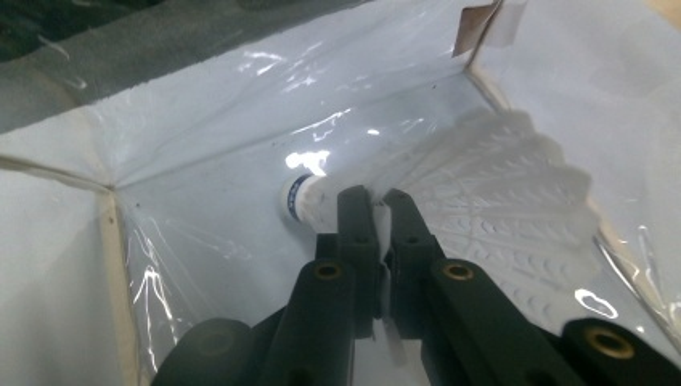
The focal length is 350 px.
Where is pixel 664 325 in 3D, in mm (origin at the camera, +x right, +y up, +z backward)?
(155, -64, -166)

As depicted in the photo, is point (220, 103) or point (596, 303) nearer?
point (596, 303)

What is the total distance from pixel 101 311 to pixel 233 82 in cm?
15.4

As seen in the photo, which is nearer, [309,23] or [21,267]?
[21,267]

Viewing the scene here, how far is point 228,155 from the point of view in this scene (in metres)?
0.21

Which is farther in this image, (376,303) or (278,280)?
(278,280)

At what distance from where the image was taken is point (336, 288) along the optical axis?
0.216 ft

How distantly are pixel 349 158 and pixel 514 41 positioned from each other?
0.15 meters

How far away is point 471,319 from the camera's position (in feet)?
0.19

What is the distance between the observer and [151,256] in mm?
181

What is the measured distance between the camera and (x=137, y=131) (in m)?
0.22

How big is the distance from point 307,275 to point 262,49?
217 mm

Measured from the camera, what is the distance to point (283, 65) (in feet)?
0.79

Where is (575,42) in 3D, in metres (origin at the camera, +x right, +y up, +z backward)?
(0.167, 0.106, -0.245)

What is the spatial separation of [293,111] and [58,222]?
0.486 feet

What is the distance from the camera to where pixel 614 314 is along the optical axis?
0.17 meters

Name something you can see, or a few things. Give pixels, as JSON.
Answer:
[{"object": "white feathered shuttlecock", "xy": [482, 188]}, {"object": "blue band", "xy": [293, 195]}]

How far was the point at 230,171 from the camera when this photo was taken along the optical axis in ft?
0.68
